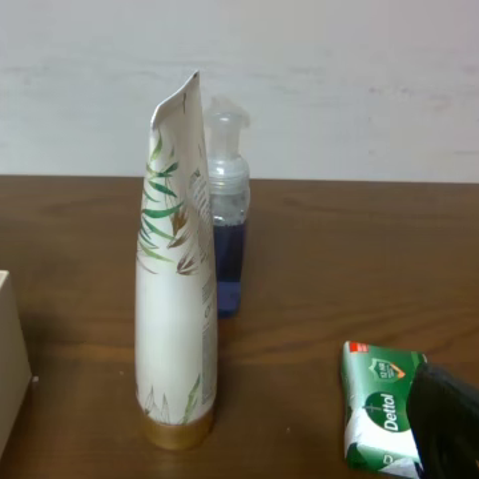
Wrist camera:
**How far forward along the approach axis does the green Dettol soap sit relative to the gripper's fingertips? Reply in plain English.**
The approach depth from the fingertips to the green Dettol soap is about 153 mm.

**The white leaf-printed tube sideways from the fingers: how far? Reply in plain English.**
The lateral offset of the white leaf-printed tube from the gripper fingertips is 9 mm to the left.

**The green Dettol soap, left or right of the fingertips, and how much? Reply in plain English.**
The left/right displacement of the green Dettol soap relative to the tool tip is 121 mm to the right.

